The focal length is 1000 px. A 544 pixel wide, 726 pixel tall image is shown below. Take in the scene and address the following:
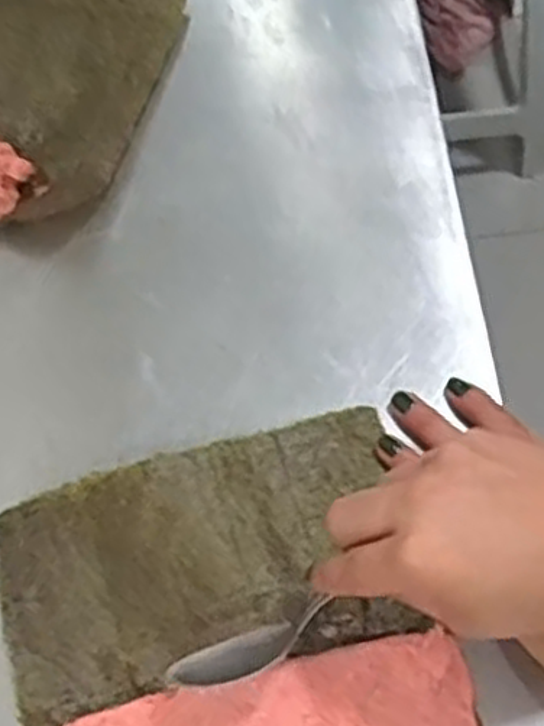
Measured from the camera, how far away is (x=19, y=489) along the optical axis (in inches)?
19.37

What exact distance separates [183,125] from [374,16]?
135 mm

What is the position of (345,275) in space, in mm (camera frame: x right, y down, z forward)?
(40, -46, 540)

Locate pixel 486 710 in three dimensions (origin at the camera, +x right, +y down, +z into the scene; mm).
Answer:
(96, 155, 433)

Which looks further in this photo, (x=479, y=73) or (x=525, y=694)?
(x=479, y=73)

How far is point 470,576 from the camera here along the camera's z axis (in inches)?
13.35

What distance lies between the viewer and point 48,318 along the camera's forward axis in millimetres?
526

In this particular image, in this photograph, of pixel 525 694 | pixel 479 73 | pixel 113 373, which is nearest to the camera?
pixel 525 694

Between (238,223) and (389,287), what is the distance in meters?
0.10

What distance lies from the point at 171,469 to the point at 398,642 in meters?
0.13

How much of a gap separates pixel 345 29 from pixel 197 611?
35.6 cm

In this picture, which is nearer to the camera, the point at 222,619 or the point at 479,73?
the point at 222,619

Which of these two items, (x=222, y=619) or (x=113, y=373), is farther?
(x=113, y=373)

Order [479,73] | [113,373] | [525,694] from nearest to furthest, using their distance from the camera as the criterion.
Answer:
[525,694] → [113,373] → [479,73]

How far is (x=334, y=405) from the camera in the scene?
50.3 centimetres

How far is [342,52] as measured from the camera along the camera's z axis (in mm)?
602

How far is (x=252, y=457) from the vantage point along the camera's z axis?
1.592 feet

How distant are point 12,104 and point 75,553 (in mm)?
270

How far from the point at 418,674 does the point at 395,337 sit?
0.17 meters

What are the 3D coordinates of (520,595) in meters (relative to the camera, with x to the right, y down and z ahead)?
(0.086, 0.081, 0.339)

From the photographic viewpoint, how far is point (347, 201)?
55.8 centimetres

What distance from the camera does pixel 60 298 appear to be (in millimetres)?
532

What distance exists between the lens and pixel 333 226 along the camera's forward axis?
0.55m
